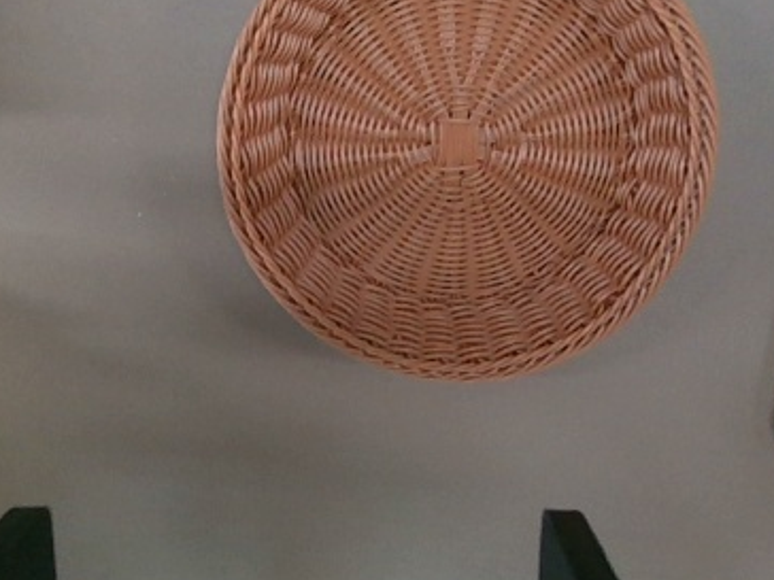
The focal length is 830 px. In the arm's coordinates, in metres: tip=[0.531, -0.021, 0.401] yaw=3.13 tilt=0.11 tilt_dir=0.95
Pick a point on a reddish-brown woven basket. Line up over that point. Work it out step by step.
Reddish-brown woven basket: at (470, 117)
Going straight down, the gripper lands at: (379, 187)
Offset right in the image ≈ 0.058 m
Offset up in the image ≈ 0.045 m
Image right, in the arm's axes = (cos(yaw), sin(yaw)) = (cos(3.13), sin(3.13)) = (-1.000, 0.012)
Image up, in the arm's axes = (-sin(yaw), cos(yaw)) = (-0.012, -1.000)
Move = offset right * image right + offset up * image up = 0.058 * (-1.000, 0.012) + 0.045 * (-0.012, -1.000) = (-0.059, -0.044) m
New position = tip + move = (0.531, -0.021) + (-0.059, -0.044) = (0.472, -0.065) m
Length of the move = sqrt((-0.059)^2 + (-0.044)^2) = 0.074 m
Lined up before the move (within 0.02 m)? 0.074 >= 0.02, so no
